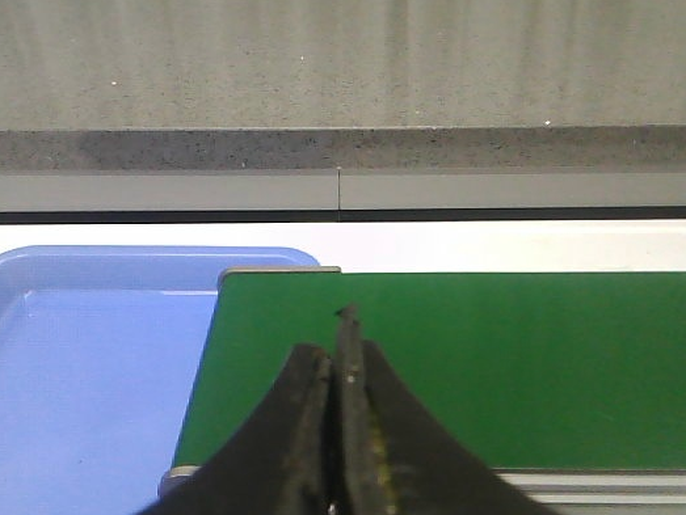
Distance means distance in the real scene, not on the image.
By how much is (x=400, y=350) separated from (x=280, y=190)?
263 millimetres

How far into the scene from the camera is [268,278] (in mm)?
409

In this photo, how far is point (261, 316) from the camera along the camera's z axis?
0.380 metres

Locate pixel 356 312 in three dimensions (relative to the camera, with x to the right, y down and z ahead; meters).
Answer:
(0.007, 0.031, 0.359)

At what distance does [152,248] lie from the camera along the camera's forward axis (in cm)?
50.1

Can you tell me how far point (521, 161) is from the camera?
55.7 cm

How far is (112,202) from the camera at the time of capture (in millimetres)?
584

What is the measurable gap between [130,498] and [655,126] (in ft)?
1.570

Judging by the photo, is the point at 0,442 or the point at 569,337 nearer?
the point at 569,337

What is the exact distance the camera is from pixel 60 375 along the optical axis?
435 millimetres

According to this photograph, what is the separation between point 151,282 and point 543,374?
30.3 centimetres

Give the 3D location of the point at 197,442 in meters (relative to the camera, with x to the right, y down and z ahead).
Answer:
(-0.069, 0.087, 0.306)

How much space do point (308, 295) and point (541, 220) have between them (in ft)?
0.946

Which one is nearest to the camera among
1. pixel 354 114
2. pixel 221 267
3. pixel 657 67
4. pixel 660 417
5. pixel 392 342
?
pixel 660 417

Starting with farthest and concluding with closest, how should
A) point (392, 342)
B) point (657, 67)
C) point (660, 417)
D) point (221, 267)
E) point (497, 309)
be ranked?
1. point (657, 67)
2. point (221, 267)
3. point (497, 309)
4. point (392, 342)
5. point (660, 417)

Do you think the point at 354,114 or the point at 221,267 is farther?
the point at 354,114

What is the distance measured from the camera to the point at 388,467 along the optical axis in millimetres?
75

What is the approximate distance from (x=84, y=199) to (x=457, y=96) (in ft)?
1.168

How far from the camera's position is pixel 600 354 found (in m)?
0.354

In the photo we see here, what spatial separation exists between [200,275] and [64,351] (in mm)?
109

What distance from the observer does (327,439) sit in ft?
0.327

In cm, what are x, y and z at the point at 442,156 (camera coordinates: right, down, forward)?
(8.6, -8.7, 55.5)

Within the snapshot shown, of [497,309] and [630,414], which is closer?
[630,414]
